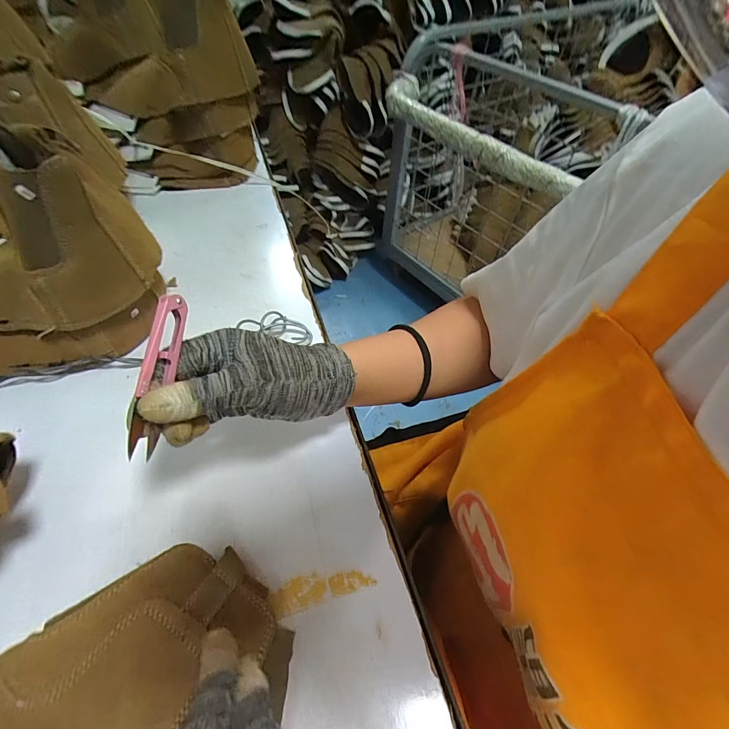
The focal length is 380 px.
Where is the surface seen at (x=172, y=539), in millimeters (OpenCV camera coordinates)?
(-143, 130, 283)

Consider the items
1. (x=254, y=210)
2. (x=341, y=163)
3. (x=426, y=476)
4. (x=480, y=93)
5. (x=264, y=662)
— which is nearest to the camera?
(x=264, y=662)

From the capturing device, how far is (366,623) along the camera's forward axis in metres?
0.255

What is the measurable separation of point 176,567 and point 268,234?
42.0 cm

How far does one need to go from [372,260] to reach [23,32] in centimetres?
135.0

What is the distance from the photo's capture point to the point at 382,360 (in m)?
0.309

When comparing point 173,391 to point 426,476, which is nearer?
point 173,391

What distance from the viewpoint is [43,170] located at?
27.0 cm

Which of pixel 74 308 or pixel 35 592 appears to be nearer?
pixel 35 592

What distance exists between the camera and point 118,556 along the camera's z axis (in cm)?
27.4

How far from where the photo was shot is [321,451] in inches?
12.91

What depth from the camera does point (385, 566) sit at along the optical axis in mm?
276

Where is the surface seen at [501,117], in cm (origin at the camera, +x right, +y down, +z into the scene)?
(58.7, -106.0, 163.2)

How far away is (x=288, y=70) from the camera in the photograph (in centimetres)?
149.1

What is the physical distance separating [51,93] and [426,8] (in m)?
1.492

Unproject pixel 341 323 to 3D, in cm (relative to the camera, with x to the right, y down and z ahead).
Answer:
(-9.4, -16.7, 153.5)

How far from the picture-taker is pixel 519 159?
81.9 centimetres

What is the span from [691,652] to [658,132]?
0.794 feet

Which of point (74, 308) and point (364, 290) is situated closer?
point (74, 308)

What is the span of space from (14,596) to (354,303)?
56.48 inches

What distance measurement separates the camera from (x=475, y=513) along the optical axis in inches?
10.53

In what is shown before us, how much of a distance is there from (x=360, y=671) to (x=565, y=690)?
0.117 metres

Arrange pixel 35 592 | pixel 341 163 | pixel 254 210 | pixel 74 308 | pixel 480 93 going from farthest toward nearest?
pixel 341 163 → pixel 480 93 → pixel 254 210 → pixel 74 308 → pixel 35 592
